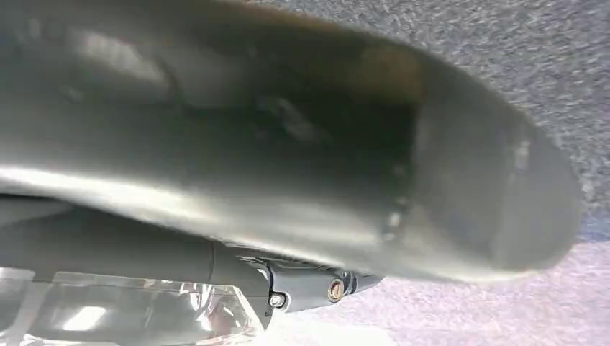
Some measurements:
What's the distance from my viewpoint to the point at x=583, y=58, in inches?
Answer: 21.3 inches
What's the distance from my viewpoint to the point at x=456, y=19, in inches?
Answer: 21.6 inches
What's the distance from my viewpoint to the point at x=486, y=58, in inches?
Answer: 22.6 inches
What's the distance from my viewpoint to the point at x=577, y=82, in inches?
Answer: 22.3 inches
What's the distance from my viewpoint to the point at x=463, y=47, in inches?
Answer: 22.6 inches
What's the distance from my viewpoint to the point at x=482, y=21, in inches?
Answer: 21.3 inches
